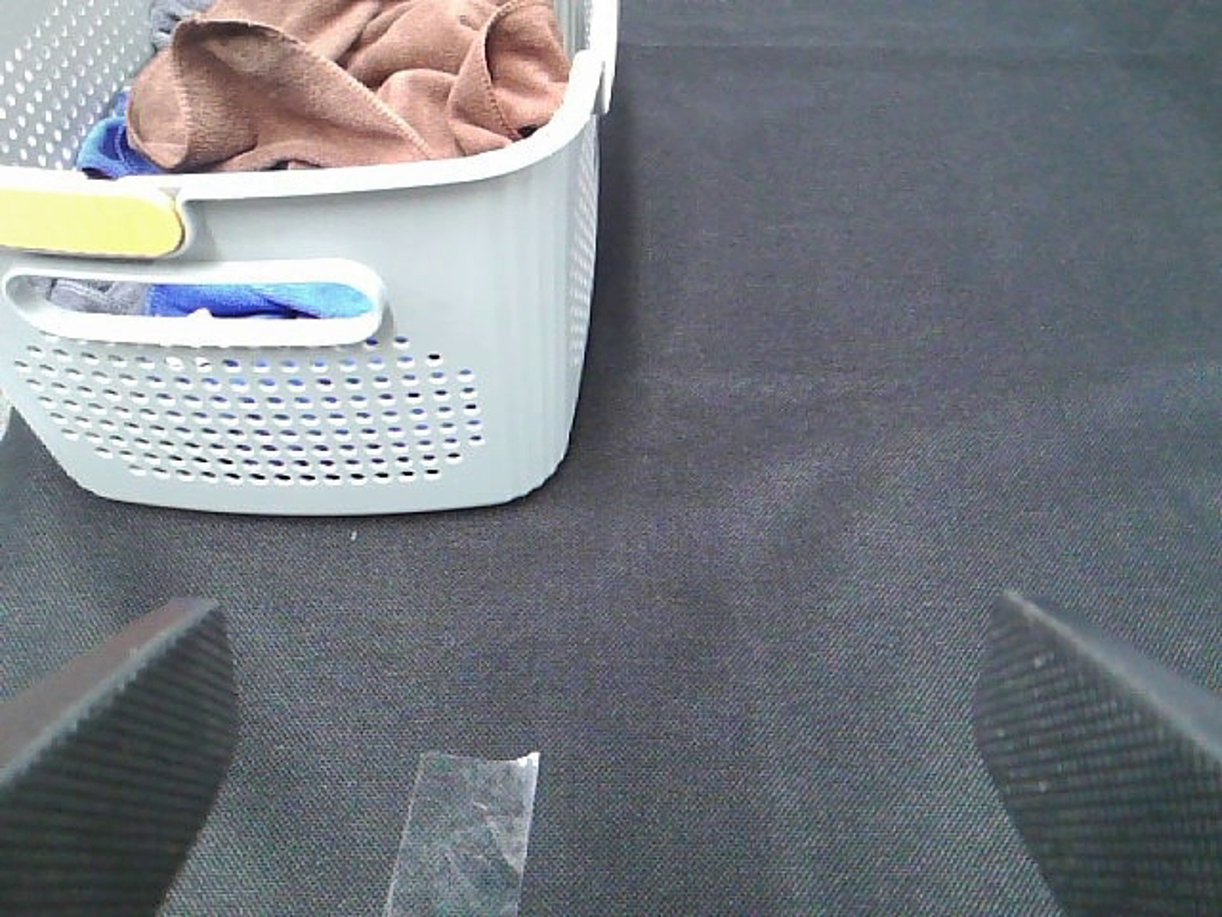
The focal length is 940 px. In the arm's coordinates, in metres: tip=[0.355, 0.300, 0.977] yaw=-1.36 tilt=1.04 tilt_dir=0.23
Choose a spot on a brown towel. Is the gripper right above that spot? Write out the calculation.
Brown towel: at (346, 86)
Where the gripper would land: below the picture
Gap right in the picture ≈ -0.117 m
Gap up in the picture ≈ 0.329 m
Picture right, in the arm's axes = (cos(yaw), sin(yaw)) = (cos(-1.36), sin(-1.36)) = (0.209, -0.978)
Picture up, in the arm's axes = (-sin(yaw), cos(yaw)) = (0.978, 0.209)
Move = gap right × picture right + gap up × picture up = -0.117 × (0.209, -0.978) + 0.329 × (0.978, 0.209) = (0.297, 0.183) m
New position = tip + move = (0.355, 0.300) + (0.297, 0.183) = (0.652, 0.483) m
Distance to move = √(0.297² + 0.183²) = 0.349 m
Lined up (within 0.02 m)? 0.349 ≥ 0.02, so no
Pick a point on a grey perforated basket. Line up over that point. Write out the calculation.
Grey perforated basket: at (480, 287)
Where the gripper would land: below the picture
Gap right in the picture ≈ -0.042 m
Gap up in the picture ≈ 0.181 m
Picture right, in the arm's axes = (cos(yaw), sin(yaw)) = (cos(-1.36), sin(-1.36)) = (0.209, -0.978)
Picture up, in the arm's axes = (-sin(yaw), cos(yaw)) = (0.978, 0.209)
Move = gap right × picture right + gap up × picture up = -0.042 × (0.209, -0.978) + 0.181 × (0.978, 0.209) = (0.168, 0.079) m
New position = tip + move = (0.355, 0.300) + (0.168, 0.079) = (0.523, 0.379) m
Distance to move = √(0.168² + 0.079²) = 0.186 m
Lined up before moving (within 0.02 m)? 0.186 ≥ 0.02, so no
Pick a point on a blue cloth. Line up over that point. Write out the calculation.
Blue cloth: at (251, 304)
Where the gripper would land: below the picture
Gap right in the picture ≈ -0.135 m
Gap up in the picture ≈ 0.207 m
Picture right, in the arm's axes = (cos(yaw), sin(yaw)) = (cos(-1.36), sin(-1.36)) = (0.209, -0.978)
Picture up, in the arm's axes = (-sin(yaw), cos(yaw)) = (0.978, 0.209)
Move = gap right × picture right + gap up × picture up = -0.135 × (0.209, -0.978) + 0.207 × (0.978, 0.209) = (0.174, 0.175) m
New position = tip + move = (0.355, 0.300) + (0.174, 0.175) = (0.529, 0.475) m
Distance to move = √(0.174² + 0.175²) = 0.247 m
Lined up before moving (within 0.02 m)? 0.247 ≥ 0.02, so no
